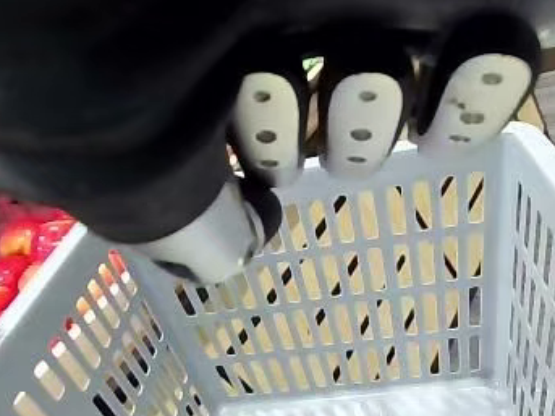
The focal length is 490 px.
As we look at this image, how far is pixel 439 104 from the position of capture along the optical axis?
8.5 centimetres

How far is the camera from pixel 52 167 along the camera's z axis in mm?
62

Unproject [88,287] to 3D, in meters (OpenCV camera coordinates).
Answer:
(-0.106, 0.044, 0.271)

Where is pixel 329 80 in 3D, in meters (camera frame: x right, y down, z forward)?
(0.009, -0.021, 0.081)

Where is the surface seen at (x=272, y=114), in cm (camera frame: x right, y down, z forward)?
(-0.1, -1.6, 8.5)

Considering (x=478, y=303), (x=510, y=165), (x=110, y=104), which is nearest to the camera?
(x=110, y=104)

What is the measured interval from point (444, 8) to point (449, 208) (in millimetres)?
235

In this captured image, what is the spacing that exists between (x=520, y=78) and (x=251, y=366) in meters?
0.336

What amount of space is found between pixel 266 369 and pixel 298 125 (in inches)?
12.50

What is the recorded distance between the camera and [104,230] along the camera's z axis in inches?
3.01

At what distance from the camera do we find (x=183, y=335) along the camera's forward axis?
0.354 m

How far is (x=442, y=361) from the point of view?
355 millimetres

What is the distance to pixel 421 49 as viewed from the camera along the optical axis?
80 mm

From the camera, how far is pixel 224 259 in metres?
0.098

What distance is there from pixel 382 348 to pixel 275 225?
0.873 feet

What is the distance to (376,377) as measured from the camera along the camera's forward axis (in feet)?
1.208

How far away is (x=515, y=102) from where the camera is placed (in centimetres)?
8.2

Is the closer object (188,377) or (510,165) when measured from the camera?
(510,165)

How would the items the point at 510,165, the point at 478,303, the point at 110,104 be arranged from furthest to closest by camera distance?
the point at 478,303 > the point at 510,165 > the point at 110,104

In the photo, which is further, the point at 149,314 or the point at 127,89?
the point at 149,314

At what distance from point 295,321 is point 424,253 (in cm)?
10.3

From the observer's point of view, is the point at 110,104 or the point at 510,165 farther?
the point at 510,165

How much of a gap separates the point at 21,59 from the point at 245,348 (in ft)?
1.195
